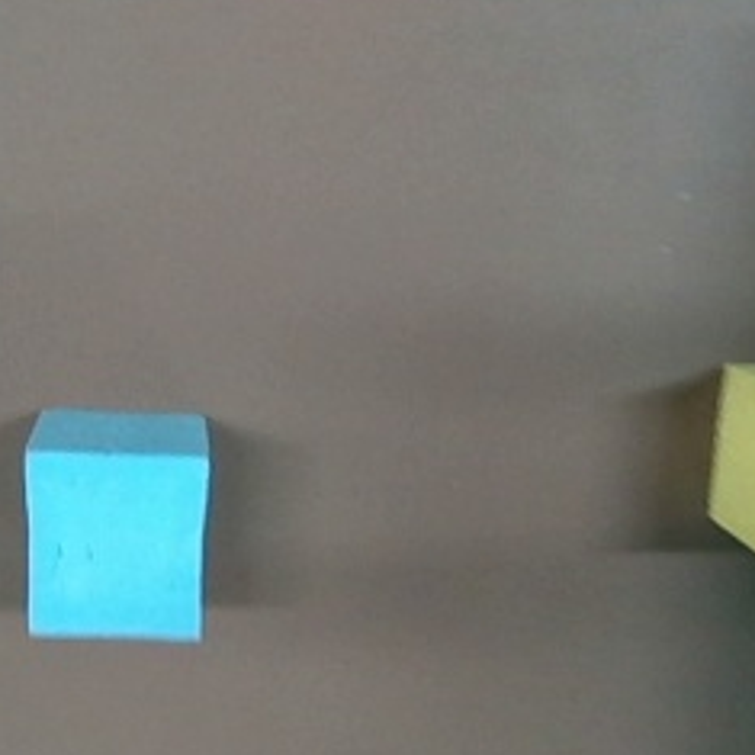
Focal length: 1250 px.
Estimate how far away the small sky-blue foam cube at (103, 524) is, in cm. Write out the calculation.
Actual span ≈ 5.6 cm
Opposite edges: (31, 522), (204, 527)
Span in pixels = sqrt((204 - 31)^2 + (527 - 522)^2) = 173 px
Depth = focal length * actual span / span in pixels = 1250 * 5.6 / 173 = 40.5 cm
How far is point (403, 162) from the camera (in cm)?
43.3
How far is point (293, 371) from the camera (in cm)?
45.2
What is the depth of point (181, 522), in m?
0.403
